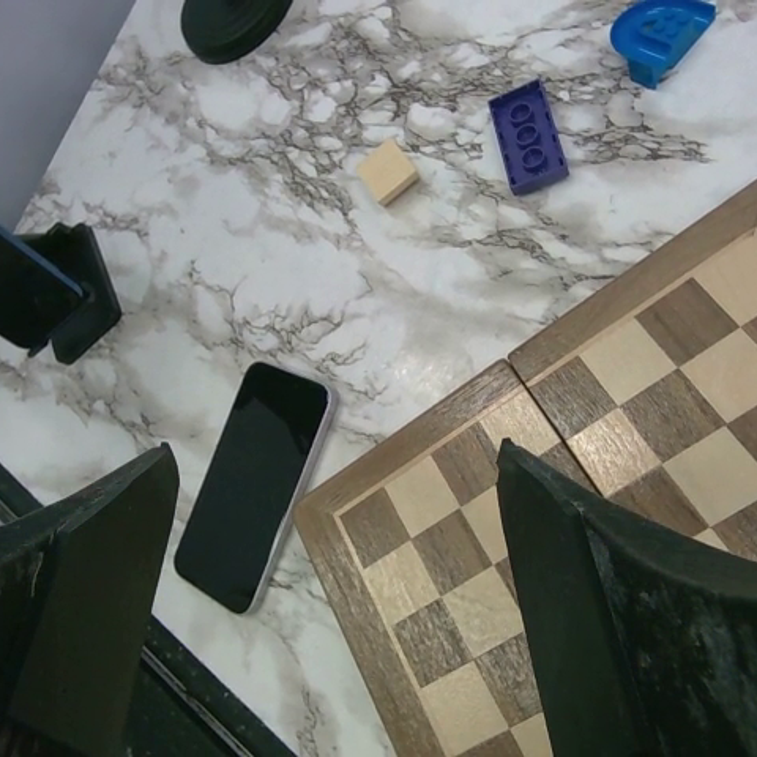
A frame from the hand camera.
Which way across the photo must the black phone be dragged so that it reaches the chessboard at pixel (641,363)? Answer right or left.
right

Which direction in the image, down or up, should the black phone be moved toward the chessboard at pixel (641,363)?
up

